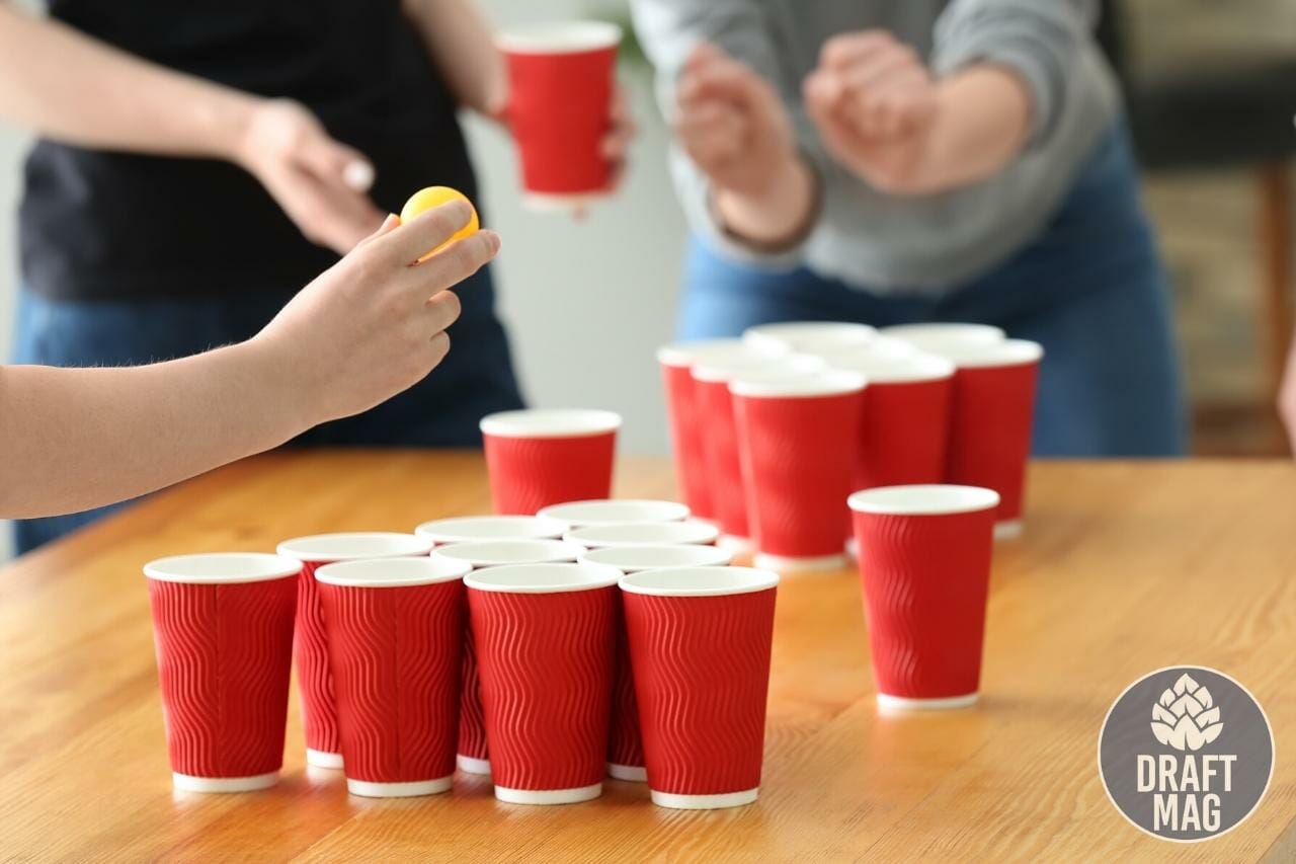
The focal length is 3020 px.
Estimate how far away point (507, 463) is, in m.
1.895
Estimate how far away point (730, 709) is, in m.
1.478
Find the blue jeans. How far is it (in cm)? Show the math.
Location: (240, 319)
Edges: (14, 355), (516, 382)
Apparent size = sqrt((516 - 14)^2 + (382 - 355)^2) = 503 px
True size ≈ 38.4 cm
Depth = focal length * true size / apparent size = 3020 * 38.4 / 503 = 230.6 cm
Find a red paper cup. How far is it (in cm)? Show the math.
Location: (702, 679)
Edges: (699, 567), (704, 808)
Apparent size = sqrt((704 - 699)^2 + (808 - 567)^2) = 241 px
True size ≈ 11.8 cm
Depth = focal length * true size / apparent size = 3020 * 11.8 / 241 = 147.9 cm
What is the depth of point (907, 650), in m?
1.621
